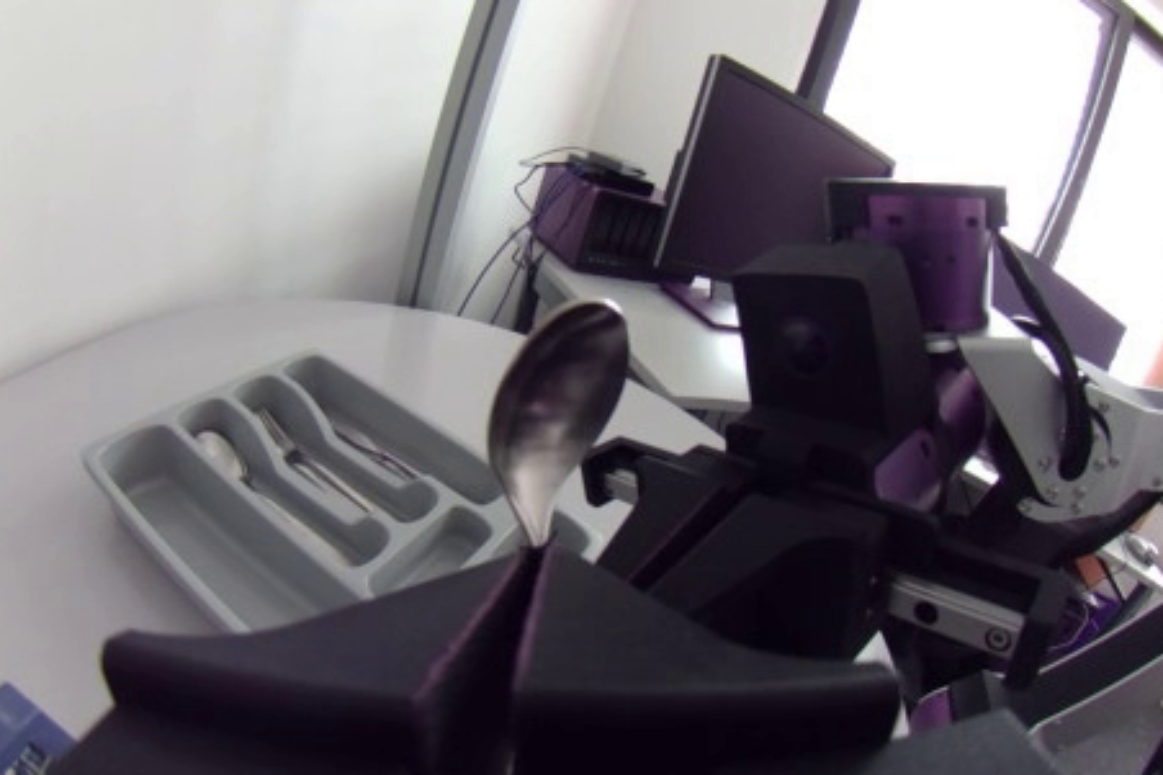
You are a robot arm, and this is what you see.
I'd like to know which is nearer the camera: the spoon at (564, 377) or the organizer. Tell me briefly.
the spoon
